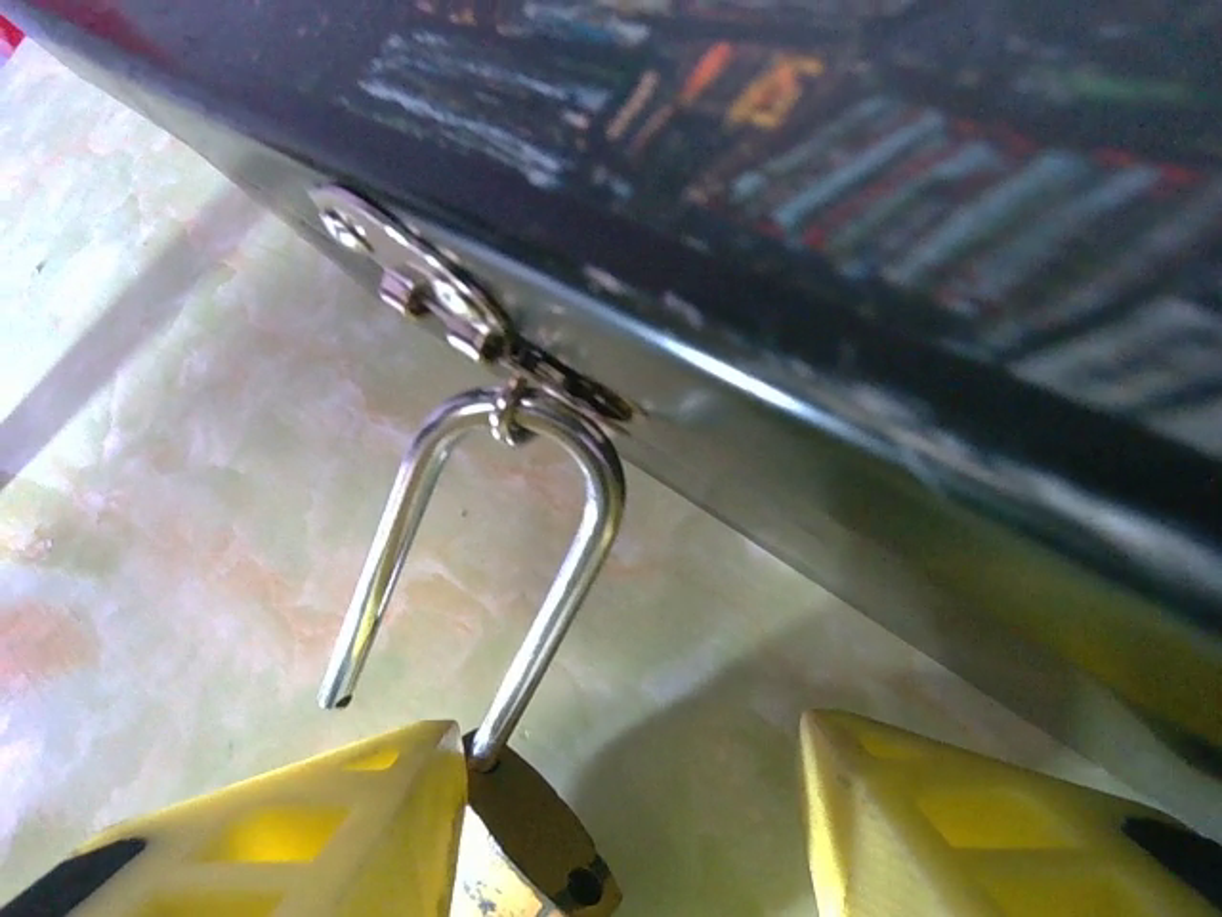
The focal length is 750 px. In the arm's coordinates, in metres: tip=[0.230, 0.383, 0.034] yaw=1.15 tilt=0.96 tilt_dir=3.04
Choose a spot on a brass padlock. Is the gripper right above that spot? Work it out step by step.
Brass padlock: at (512, 856)
Where the gripper would land: (691, 762)
Offset right in the image: about -0.019 m
Offset up in the image: about -0.012 m
Image right, in the arm's axes = (cos(yaw), sin(yaw)) = (cos(1.15), sin(1.15)) = (0.408, 0.913)
Image up, in the arm's axes = (-sin(yaw), cos(yaw)) = (-0.913, 0.408)
Move = offset right * image right + offset up * image up = -0.019 * (0.408, 0.913) + (-0.012) * (-0.913, 0.408) = (0.003, -0.022) m
Goal = tip + move = (0.230, 0.383) + (0.003, -0.022) = (0.233, 0.361) m
Distance to move = sqrt(0.003^2 + (-0.022)^2) = 0.022 m
Lined up (within 0.02 m)? 0.022 >= 0.02, so no
